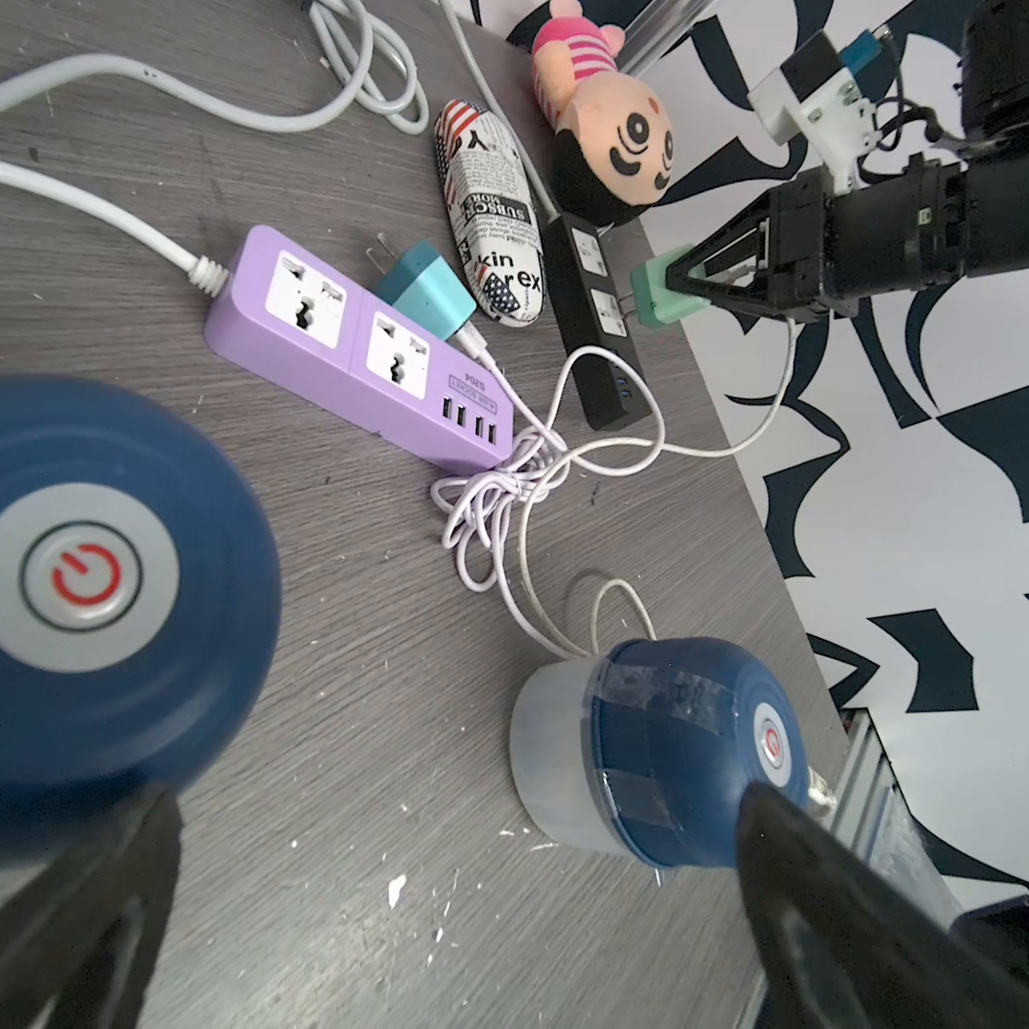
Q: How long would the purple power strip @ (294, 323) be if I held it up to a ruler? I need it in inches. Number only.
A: 6.2
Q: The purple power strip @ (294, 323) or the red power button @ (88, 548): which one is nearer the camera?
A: red power button
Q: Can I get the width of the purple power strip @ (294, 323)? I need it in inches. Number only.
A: 2.2
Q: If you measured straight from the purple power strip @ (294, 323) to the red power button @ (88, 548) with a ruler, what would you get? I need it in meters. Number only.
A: 0.168
